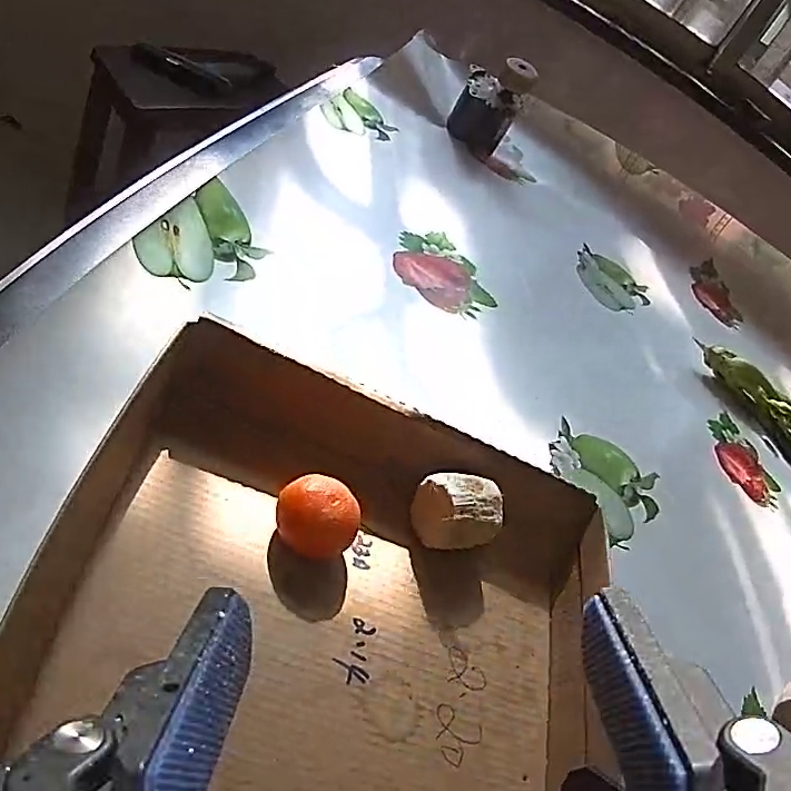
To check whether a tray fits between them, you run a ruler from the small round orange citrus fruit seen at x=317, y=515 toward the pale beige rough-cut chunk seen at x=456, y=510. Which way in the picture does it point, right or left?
right
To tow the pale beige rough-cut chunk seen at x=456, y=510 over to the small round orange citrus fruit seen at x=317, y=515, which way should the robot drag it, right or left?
left
